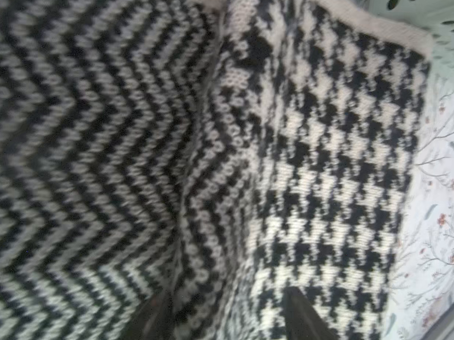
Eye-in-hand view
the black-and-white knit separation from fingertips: 0.08 m
